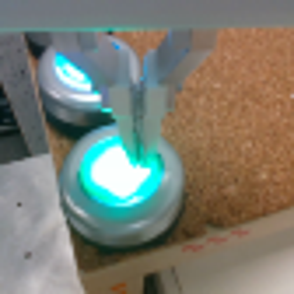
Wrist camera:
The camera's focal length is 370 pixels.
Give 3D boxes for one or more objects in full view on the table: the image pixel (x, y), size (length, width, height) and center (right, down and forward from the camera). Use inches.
- round silver push light: [113, 201]; [2.5, 2.3, 1.5]; [-0.5, 1.0, 8.0] in

